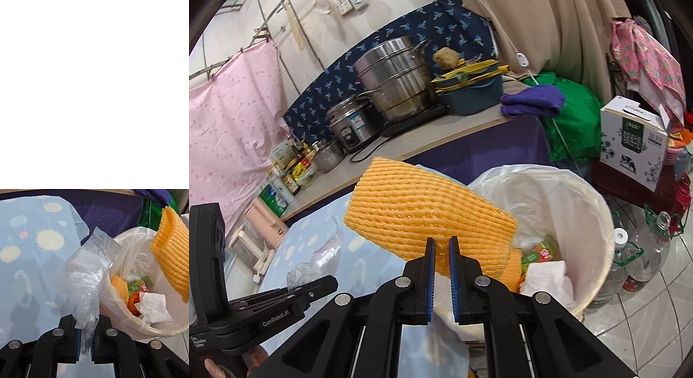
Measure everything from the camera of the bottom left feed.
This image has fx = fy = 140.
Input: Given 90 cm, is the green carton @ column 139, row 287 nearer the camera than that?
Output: Yep.
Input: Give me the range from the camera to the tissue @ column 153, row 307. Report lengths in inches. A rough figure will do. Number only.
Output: 13
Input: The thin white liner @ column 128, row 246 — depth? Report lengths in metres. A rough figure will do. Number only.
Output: 0.33
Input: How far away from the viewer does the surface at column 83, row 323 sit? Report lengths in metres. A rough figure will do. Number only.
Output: 0.08
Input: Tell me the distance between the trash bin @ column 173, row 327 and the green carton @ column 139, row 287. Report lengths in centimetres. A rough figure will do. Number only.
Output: 18
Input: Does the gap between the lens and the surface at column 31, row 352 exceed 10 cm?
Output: Nope.
